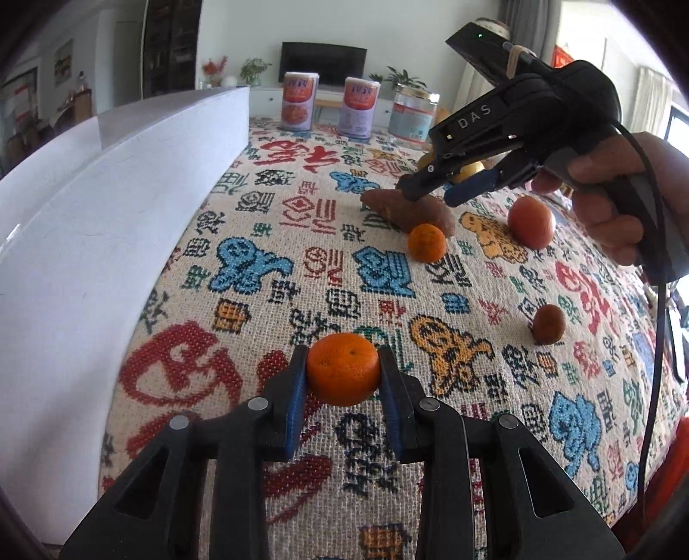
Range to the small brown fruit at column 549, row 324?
about 15.0 cm
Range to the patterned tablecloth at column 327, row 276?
about 18.0 cm
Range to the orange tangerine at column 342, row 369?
about 9.6 cm
